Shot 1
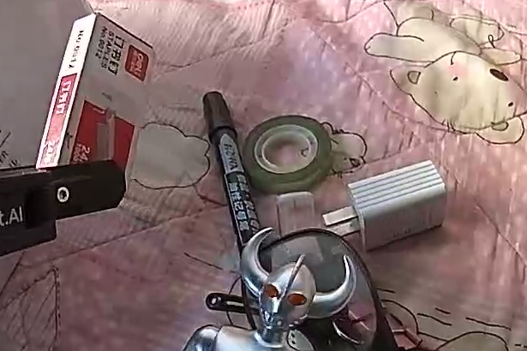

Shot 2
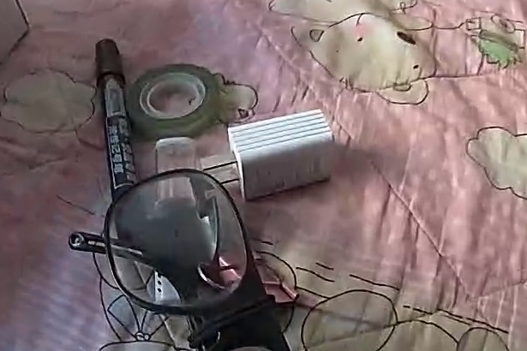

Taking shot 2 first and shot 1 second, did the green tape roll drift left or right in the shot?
Right.
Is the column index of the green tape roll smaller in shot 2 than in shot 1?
Yes.
